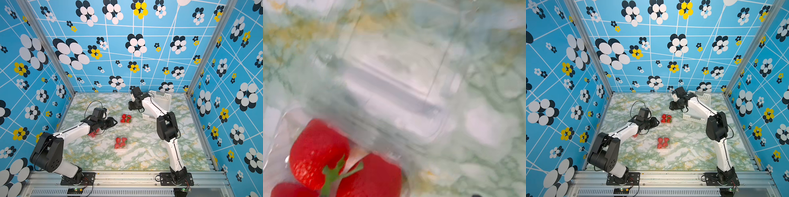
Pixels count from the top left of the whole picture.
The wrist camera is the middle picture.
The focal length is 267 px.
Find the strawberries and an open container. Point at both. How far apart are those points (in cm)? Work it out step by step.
Strawberries: pixel (316, 151), depth ≈ 17.3 cm
Open container: pixel (280, 131), depth ≈ 20.8 cm
Gap in the image plane ≈ 3.8 cm
Depth gap = 20.8 − 17.3 = 3.5 cm
Total distance = √(gap in the image plane² + depth gap²) = √(3.8² + 3.5²) = 5.2 cm
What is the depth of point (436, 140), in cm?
18.0
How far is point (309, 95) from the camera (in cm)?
20.3
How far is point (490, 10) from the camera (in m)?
0.173
